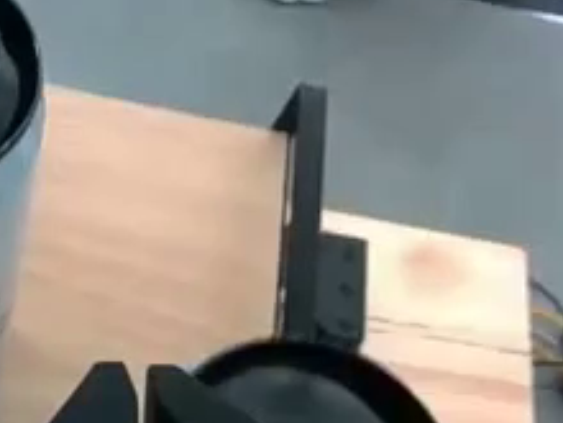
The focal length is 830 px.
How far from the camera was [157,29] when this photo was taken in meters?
1.586

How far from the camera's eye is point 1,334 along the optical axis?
11.02 inches

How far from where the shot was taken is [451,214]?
1635 millimetres

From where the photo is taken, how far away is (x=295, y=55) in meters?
1.668

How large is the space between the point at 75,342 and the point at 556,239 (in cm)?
150.2

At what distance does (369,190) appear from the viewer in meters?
1.598

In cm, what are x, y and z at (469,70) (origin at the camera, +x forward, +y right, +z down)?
(179.0, 35.2, -27.4)

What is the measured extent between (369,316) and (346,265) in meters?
0.039

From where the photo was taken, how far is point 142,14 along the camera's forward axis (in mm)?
1589

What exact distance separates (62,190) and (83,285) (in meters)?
0.039

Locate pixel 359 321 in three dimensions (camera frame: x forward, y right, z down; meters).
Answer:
(0.469, 0.039, 0.060)

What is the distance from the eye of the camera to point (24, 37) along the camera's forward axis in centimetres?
15.1

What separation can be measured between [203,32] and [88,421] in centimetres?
158.4

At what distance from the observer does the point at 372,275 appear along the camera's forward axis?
1.677 feet

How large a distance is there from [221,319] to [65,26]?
132.3cm

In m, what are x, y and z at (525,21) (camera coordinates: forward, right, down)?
(1.887, 0.478, -0.382)

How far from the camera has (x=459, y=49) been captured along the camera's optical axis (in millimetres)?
1803

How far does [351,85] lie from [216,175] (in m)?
1.369
